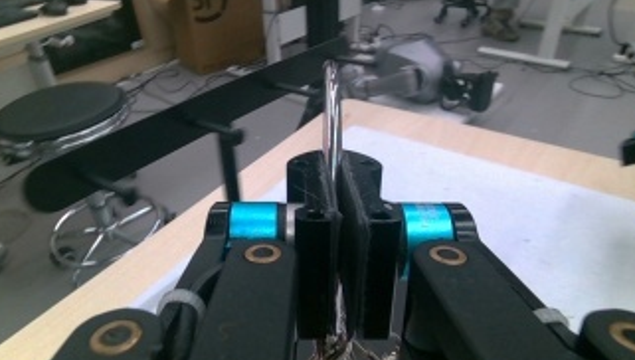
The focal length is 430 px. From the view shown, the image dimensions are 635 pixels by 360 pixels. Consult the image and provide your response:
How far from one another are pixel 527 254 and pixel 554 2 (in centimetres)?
236.0

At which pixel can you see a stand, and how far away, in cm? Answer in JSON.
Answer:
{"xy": [171, 135], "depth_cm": 22.7}

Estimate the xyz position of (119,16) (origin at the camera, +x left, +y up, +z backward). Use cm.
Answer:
(111.6, 92.0, -235.5)

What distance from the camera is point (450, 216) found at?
0.088 metres

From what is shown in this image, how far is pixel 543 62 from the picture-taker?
2.367 metres

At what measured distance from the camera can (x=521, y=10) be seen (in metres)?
3.006

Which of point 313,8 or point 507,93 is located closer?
point 313,8

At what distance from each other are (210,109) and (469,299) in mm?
208

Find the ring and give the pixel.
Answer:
[331, 113]

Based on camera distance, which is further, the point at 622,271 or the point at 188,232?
the point at 188,232

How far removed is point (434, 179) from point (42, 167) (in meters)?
0.410

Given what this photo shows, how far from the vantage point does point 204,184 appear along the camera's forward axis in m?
1.589

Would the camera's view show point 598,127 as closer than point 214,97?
No

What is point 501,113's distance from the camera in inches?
76.96

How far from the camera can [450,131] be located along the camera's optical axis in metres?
0.615

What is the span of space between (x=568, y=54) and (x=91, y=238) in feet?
8.553

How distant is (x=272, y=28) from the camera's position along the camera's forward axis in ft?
6.906

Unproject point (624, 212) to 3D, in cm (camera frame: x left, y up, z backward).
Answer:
(-30.7, -3.3, -44.6)

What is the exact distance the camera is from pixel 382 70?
6.636 feet
